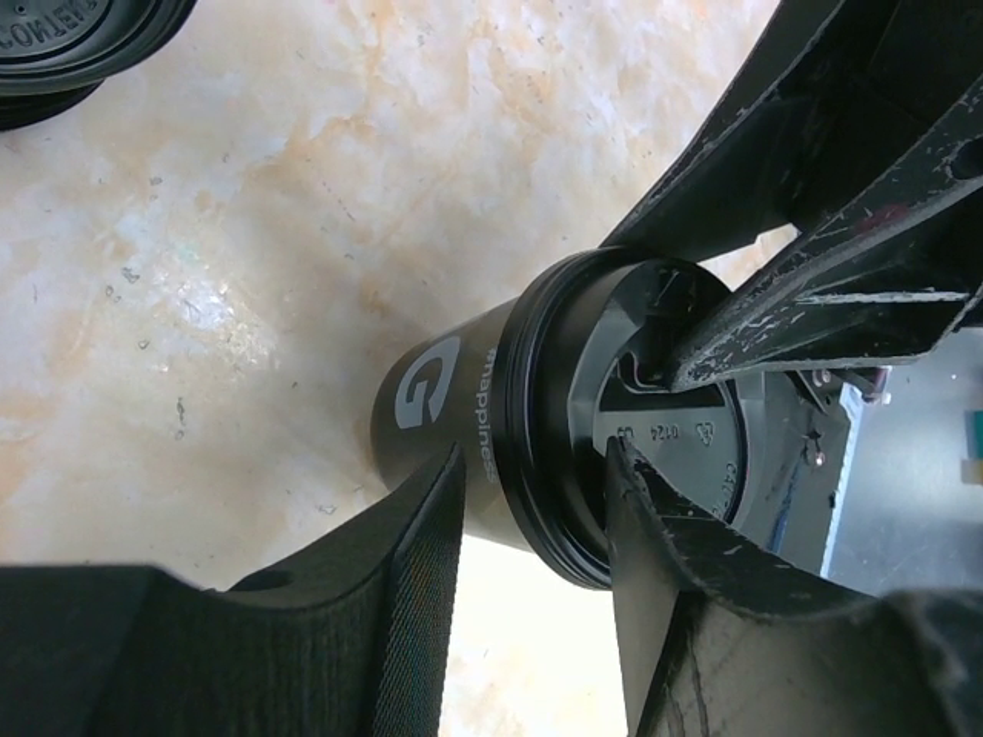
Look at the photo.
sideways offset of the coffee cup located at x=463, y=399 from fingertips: left: 0.7 inches
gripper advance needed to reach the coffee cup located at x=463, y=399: 0.6 inches
